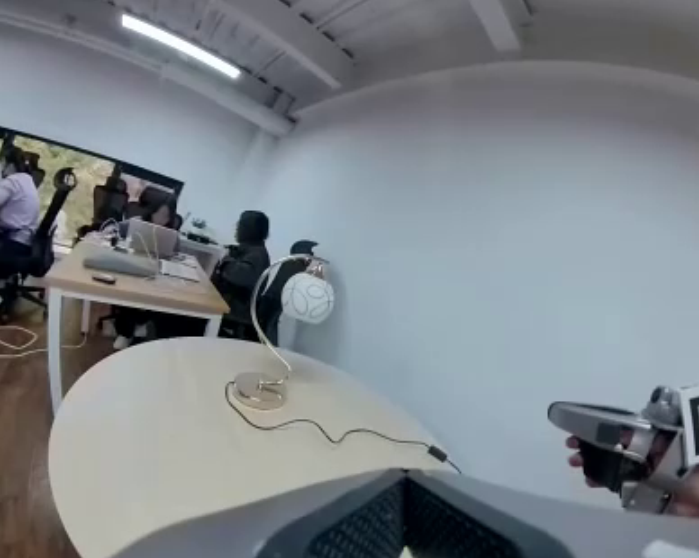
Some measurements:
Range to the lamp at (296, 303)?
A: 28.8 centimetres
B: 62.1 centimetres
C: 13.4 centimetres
B
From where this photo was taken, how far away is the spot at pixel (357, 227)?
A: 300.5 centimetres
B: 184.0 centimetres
B
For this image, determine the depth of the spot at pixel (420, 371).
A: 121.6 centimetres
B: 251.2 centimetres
A
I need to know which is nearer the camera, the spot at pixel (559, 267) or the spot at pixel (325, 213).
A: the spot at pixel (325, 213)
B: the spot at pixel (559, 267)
B
